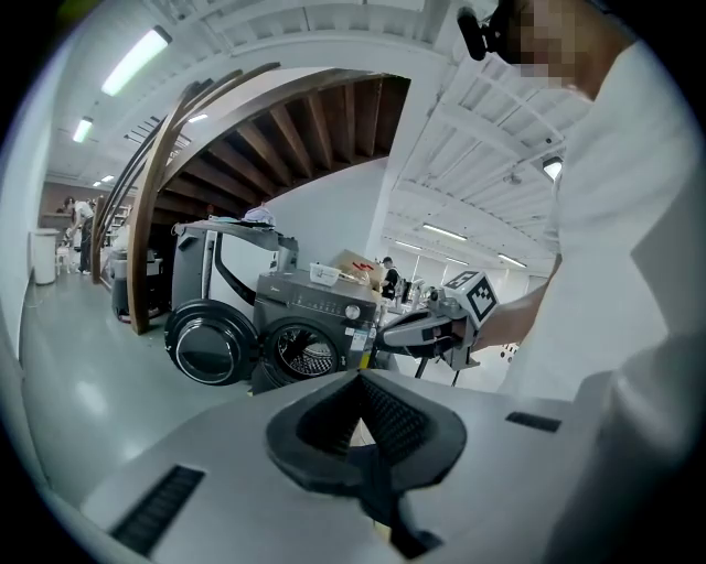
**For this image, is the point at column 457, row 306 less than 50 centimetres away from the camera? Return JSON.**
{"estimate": true}

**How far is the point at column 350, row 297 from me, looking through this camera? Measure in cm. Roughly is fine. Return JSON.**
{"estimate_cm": 74}

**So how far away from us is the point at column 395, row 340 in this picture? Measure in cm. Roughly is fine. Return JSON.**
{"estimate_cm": 23}

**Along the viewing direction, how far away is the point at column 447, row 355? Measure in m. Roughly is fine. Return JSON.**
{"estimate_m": 0.24}

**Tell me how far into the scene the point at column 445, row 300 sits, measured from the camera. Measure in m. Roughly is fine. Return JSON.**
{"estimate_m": 0.25}

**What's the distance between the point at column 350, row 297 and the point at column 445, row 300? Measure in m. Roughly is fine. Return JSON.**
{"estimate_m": 0.52}

